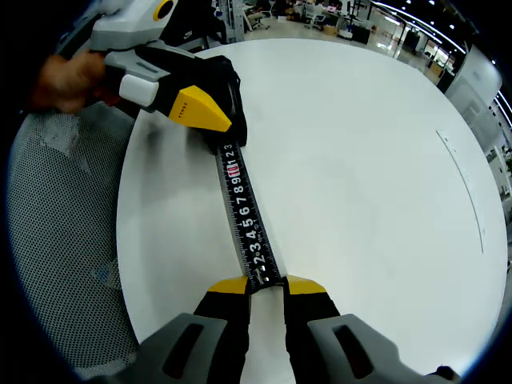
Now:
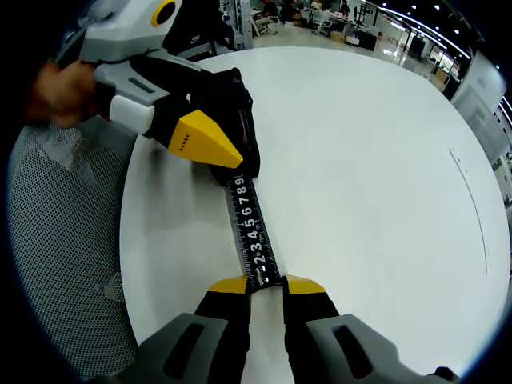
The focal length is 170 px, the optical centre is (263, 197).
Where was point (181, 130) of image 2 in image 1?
[180, 99]
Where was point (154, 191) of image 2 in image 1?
[150, 167]
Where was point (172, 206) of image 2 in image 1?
[167, 179]
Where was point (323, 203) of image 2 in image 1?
[307, 170]
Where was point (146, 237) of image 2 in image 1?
[141, 209]
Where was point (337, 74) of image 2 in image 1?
[324, 62]
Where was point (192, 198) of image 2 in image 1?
[186, 170]
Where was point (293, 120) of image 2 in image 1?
[280, 101]
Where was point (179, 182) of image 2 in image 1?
[174, 157]
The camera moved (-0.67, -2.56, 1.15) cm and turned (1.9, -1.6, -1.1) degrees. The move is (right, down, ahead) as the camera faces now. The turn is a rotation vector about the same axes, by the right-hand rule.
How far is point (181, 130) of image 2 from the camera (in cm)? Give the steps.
Match in image 1: (180, 99)
Lens distortion: too large to triangulate
Estimated depth ≈ 9.0 cm
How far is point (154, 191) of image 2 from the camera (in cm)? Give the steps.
Match in image 1: (150, 167)
Lens distortion: too large to triangulate
Estimated depth ≈ 16.3 cm
